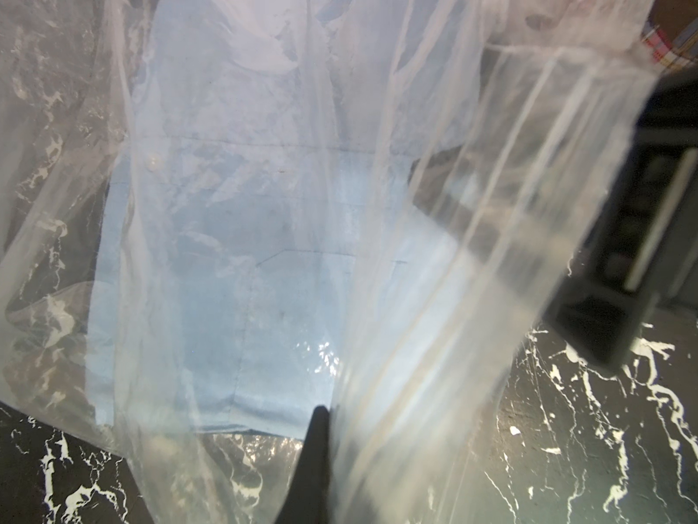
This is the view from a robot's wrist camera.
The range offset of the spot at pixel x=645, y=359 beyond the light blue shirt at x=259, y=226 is 3.5cm.
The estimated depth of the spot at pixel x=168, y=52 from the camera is 21.4cm.
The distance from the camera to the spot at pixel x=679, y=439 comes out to 24.5cm.
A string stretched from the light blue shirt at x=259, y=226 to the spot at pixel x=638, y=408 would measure 32.5cm.
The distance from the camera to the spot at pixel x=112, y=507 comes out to 22.9cm.
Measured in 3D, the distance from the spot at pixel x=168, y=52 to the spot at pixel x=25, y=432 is 31.7cm.
